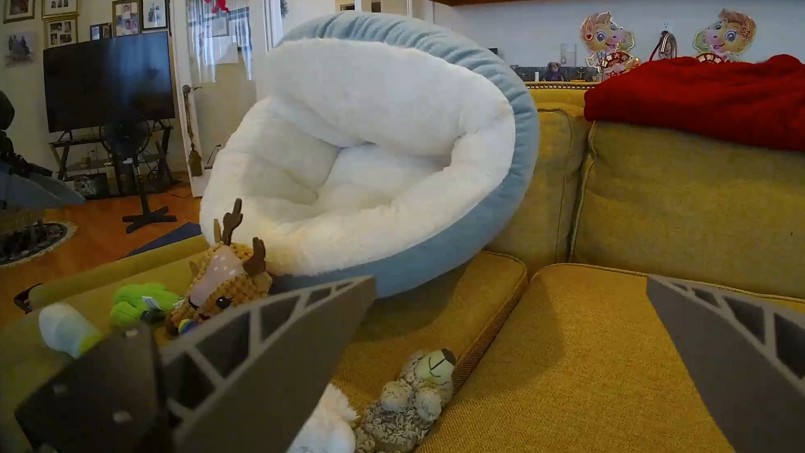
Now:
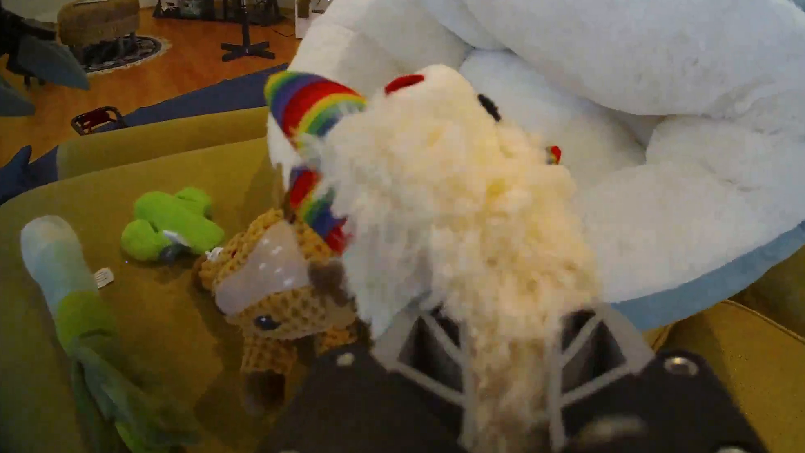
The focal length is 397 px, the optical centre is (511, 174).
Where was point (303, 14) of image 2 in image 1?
[197, 172]
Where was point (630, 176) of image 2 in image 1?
[425, 180]
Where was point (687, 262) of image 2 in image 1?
[453, 207]
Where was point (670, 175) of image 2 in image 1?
[444, 172]
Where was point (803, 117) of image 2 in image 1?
[485, 117]
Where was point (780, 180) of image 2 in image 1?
[489, 152]
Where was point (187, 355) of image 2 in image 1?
hidden
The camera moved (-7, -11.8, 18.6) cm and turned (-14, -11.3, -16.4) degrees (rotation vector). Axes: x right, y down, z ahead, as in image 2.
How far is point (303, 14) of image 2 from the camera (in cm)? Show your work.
In image 1: (197, 172)
Lens distortion: too large to triangulate
Depth by eye ~ 324.5 cm
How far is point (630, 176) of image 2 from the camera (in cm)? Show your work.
In image 1: (425, 180)
Lens distortion: small
Corrected for the turn = (425, 180) rotated by (14, 11.3, 16.4) degrees = (518, 69)
Parallax in x = 518 - 630 = -112 px
Pixels from centre = 518 - 511 = 7 px
Depth = (focal length * move right - pixels from centre * move ahead) / parallax = (397 * (-7) - 7 * 18.6) / (-112) = (-2779 - 130.2) / (-112) = -2909.2 / (-112) = 26.0 cm
